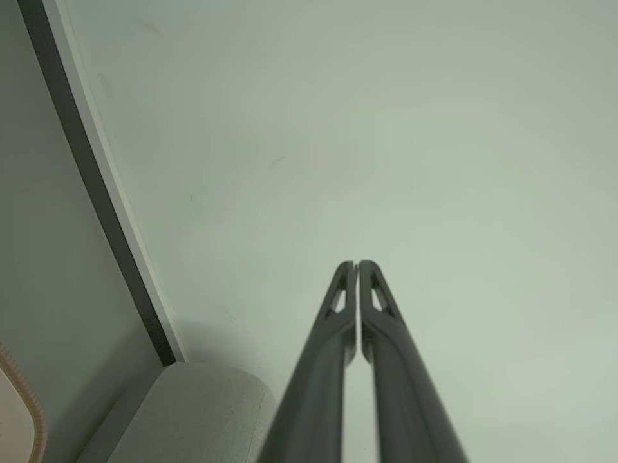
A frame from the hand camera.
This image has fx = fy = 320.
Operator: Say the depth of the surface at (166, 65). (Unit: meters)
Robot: Looking through the camera, the surface at (166, 65) is about 0.539 m away.
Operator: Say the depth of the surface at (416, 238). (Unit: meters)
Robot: Looking through the camera, the surface at (416, 238) is about 0.625 m away.
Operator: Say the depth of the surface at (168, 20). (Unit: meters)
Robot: Looking through the camera, the surface at (168, 20) is about 0.508 m away.
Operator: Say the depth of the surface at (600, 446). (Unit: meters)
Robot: Looking through the camera, the surface at (600, 446) is about 0.846 m away.
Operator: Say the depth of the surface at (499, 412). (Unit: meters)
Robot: Looking through the camera, the surface at (499, 412) is about 0.845 m away.
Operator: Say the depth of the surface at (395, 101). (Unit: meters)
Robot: Looking through the camera, the surface at (395, 101) is about 0.517 m away.
